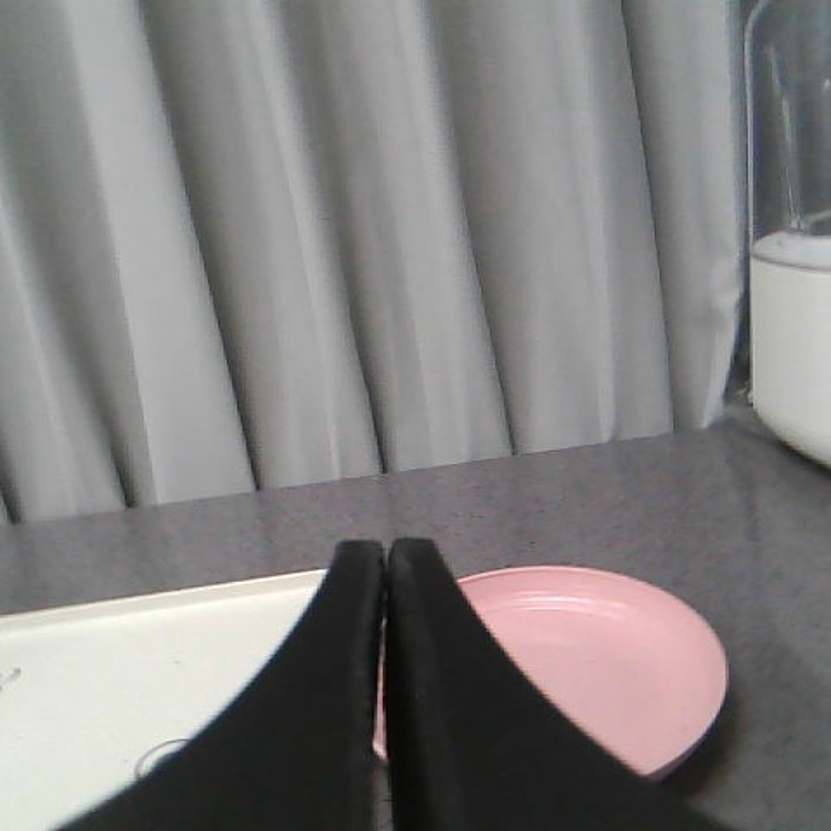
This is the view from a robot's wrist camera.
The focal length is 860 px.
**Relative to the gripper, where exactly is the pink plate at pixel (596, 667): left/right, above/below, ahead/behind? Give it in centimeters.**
right 12.0, down 25.0, forward 29.3

